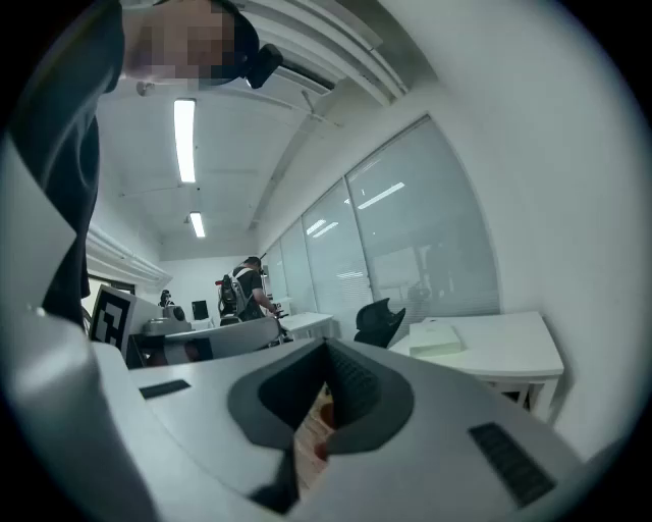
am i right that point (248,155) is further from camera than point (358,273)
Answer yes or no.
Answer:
Yes
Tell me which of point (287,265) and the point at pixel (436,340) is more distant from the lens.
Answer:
Point (287,265)
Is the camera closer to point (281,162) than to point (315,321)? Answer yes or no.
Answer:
No
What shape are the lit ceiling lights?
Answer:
Long, thin rectangles
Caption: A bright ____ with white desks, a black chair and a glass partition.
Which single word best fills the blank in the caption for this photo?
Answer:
Office
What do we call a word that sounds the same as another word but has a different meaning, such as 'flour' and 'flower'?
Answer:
A word like that is called a homophone.
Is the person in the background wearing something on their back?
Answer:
Yes, the person in the background has a pack on their back.
